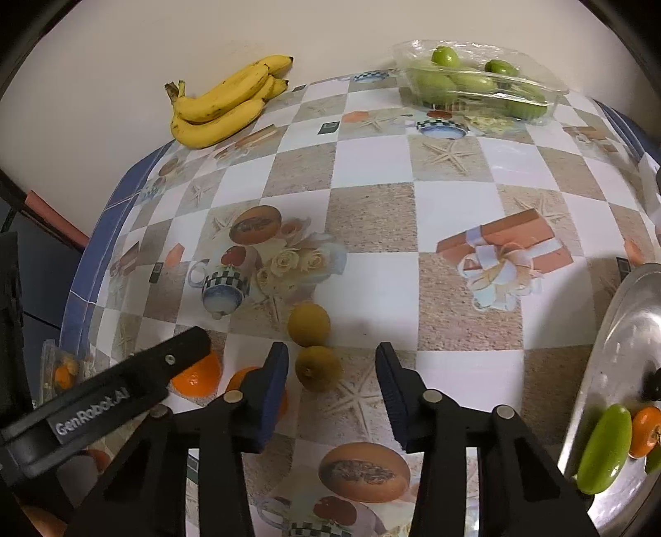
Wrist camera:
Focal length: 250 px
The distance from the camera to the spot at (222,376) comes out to 16.5 cm.
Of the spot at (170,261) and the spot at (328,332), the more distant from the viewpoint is the spot at (170,261).
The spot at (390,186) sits 18.0 cm from the camera.
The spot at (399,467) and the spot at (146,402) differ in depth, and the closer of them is the spot at (146,402).
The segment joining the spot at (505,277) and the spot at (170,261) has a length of 29.8 cm.
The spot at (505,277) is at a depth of 13.1 cm.
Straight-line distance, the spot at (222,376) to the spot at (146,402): 10.2 cm.
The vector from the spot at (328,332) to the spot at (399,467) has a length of 9.1 cm.
